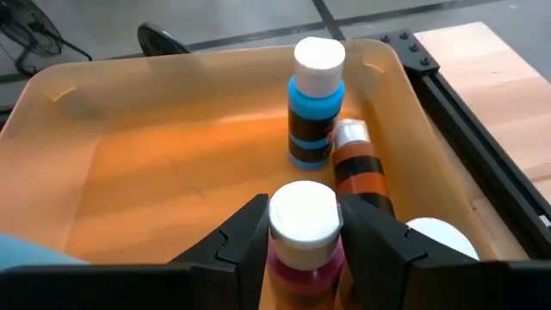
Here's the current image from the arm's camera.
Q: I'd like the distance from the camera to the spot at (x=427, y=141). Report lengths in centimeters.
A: 17.2 centimeters
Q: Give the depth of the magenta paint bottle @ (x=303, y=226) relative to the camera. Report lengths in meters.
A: 0.091 meters
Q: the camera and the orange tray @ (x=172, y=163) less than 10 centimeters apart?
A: no
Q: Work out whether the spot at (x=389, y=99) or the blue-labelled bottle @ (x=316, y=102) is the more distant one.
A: the spot at (x=389, y=99)
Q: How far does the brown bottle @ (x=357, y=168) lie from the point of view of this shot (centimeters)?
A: 18.9 centimeters
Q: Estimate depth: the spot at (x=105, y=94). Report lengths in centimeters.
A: 22.0 centimeters
